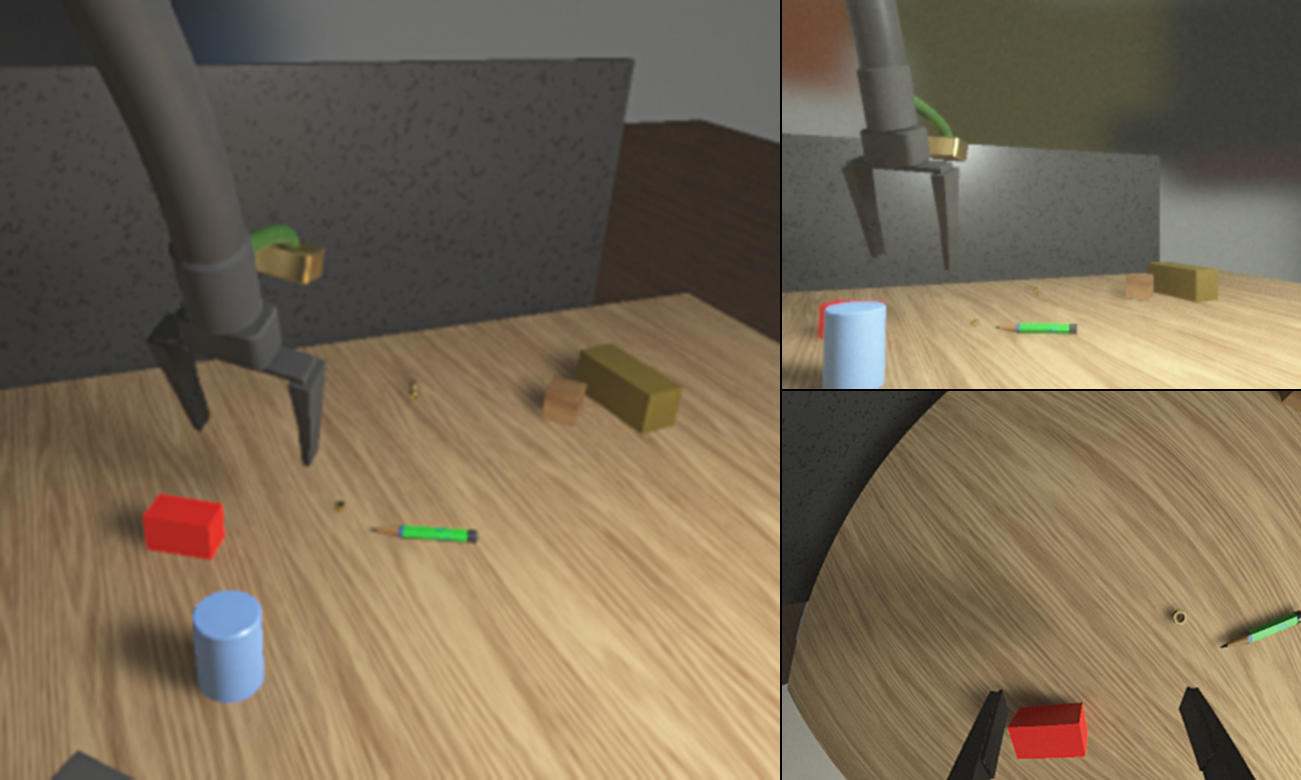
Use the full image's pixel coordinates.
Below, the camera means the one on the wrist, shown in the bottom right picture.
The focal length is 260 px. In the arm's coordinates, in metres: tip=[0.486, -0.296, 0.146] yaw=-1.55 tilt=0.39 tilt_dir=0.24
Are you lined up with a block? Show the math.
Block: pixel (1049, 732)
Going straight down, the gripper lands at: (1097, 658)
Error right in the picture ≈ -0.032 m
Error up in the picture ≈ -0.044 m
Picture right, in the arm's axes = (cos(yaw), sin(yaw)) = (cos(-1.55), sin(-1.55)) = (0.021, -1.000)
Picture up, in the arm's axes = (-sin(yaw), cos(yaw)) = (1.000, 0.021)
Move = error right × picture right + error up × picture up = -0.032 × (0.021, -1.000) + (-0.044) × (1.000, 0.021) = (-0.045, 0.031) m
New position = tip + move = (0.486, -0.296) + (-0.045, 0.031) = (0.441, -0.265) m
Distance to move = √((-0.045)² + 0.031²) = 0.055 m
Lined up (within 0.02 m)? 0.055 ≥ 0.02, so no
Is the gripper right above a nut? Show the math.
Nut: pixel (1183, 620)
Going straight down, the gripper lands at: (1097, 658)
Error right in the picture ≈ 0.062 m
Error up in the picture ≈ 0.029 m
Picture right, in the arm's axes = (cos(yaw), sin(yaw)) = (cos(-1.55), sin(-1.55)) = (0.021, -1.000)
Picture up, in the arm's axes = (-sin(yaw), cos(yaw)) = (1.000, 0.021)
Move = error right × picture right + error up × picture up = 0.062 × (0.021, -1.000) + 0.029 × (1.000, 0.021) = (0.030, -0.061) m
New position = tip + move = (0.486, -0.296) + (0.030, -0.061) = (0.516, -0.357) m
Distance to move = √(0.030² + (-0.061)²) = 0.068 m
Lined up (within 0.02 m)? 0.068 ≥ 0.02, so no
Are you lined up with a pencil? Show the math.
Pencil: pixel (1266, 629)
Going straight down, the gripper lands at: (1097, 658)
Error right in the picture ≈ 0.133 m
Error up in the picture ≈ 0.023 m
Picture right, in the arm's axes = (cos(yaw), sin(yaw)) = (cos(-1.55), sin(-1.55)) = (0.021, -1.000)
Picture up, in the arm's axes = (-sin(yaw), cos(yaw)) = (1.000, 0.021)
Move = error right × picture right + error up × picture up = 0.133 × (0.021, -1.000) + 0.023 × (1.000, 0.021) = (0.026, -0.133) m
New position = tip + move = (0.486, -0.296) + (0.026, -0.133) = (0.512, -0.429) m
Distance to move = √(0.026² + (-0.133)²) = 0.136 m
Lined up (within 0.02 m)? 0.136 ≥ 0.02, so no
